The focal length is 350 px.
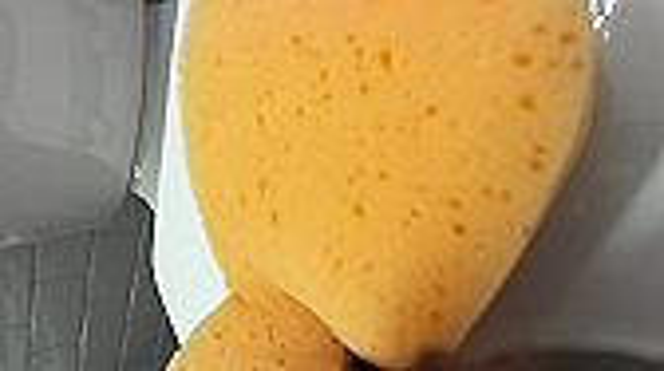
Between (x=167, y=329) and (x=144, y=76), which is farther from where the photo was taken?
(x=167, y=329)

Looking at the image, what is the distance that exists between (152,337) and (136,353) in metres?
0.045

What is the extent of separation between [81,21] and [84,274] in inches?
18.92

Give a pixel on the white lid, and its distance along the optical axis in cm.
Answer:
[187, 266], 26.7 cm

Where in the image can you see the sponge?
(385, 167)

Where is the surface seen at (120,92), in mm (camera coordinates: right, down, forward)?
(-209, -99, 355)

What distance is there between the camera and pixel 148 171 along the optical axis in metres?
0.399

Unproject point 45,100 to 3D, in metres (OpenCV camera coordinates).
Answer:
(-0.261, -0.083, 0.322)

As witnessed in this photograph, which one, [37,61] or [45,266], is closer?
[37,61]

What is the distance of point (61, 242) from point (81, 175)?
283mm

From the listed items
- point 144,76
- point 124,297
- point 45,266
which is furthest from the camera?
point 124,297

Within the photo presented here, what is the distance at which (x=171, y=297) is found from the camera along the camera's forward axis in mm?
282

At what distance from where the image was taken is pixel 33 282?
56.3 centimetres

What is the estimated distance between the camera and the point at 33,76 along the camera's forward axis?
31.0 cm

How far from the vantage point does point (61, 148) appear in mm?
347

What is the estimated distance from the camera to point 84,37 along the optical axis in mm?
323

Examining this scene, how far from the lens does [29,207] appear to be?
1.180 feet

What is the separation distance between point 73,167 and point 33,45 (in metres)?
0.120

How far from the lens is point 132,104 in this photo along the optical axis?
36.5cm
